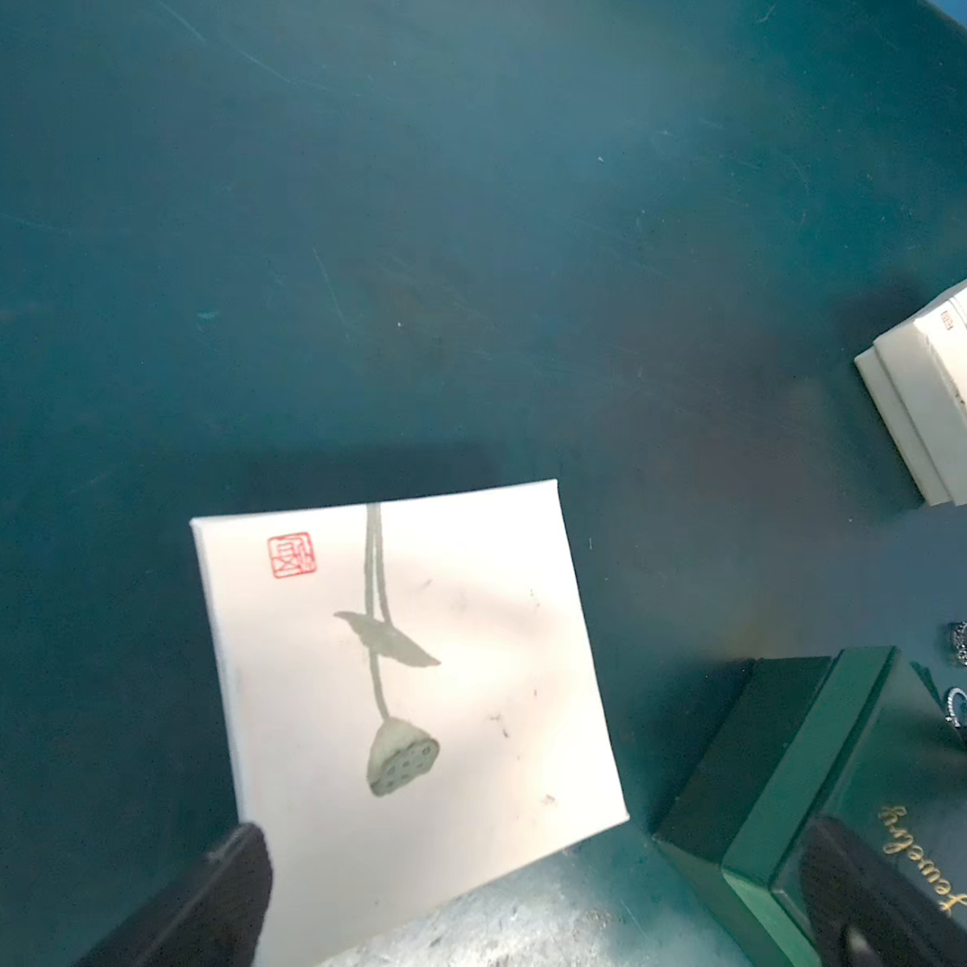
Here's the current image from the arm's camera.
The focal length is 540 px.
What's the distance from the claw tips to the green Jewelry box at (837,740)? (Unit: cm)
10.9 cm

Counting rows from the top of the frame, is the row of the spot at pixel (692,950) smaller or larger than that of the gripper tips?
larger

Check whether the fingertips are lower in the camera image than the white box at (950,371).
yes

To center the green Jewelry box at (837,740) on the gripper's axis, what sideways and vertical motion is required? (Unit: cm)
8.8 cm to the right; 4.0 cm down

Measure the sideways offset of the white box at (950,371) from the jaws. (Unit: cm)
18.7 cm to the right

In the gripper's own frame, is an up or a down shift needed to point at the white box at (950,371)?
up

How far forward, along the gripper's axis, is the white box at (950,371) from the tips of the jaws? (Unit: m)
0.183 m

